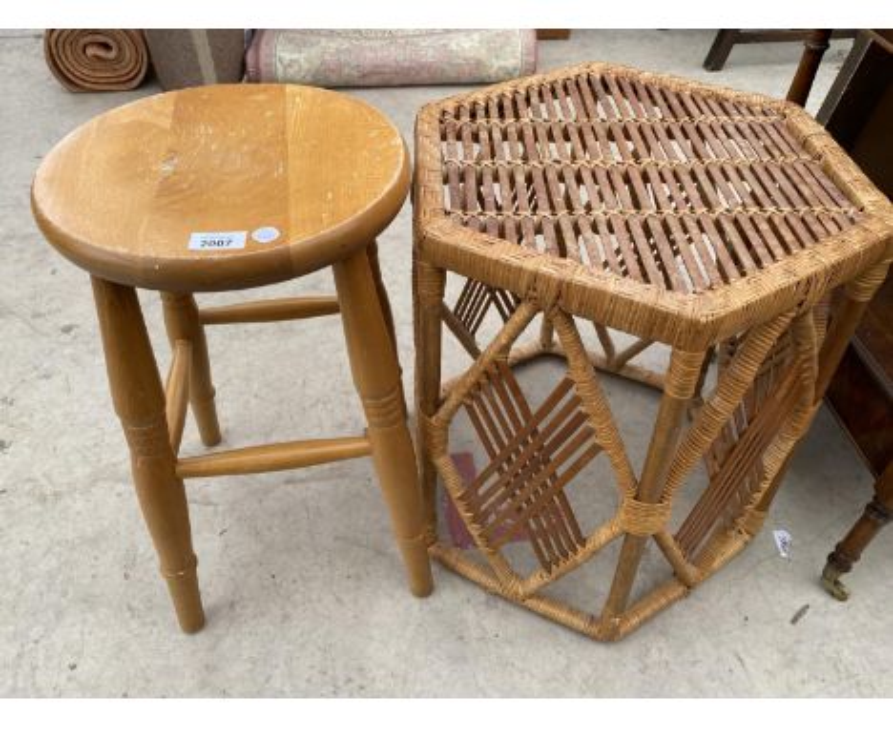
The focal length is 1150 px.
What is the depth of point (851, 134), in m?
1.582
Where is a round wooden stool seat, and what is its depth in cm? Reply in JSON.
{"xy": [220, 187], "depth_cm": 103.6}
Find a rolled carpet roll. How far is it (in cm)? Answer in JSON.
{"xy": [388, 58], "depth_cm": 242.8}
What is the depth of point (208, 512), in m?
1.438
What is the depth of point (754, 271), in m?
1.006
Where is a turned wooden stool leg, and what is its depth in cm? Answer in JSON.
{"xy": [147, 445], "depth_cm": 111.4}
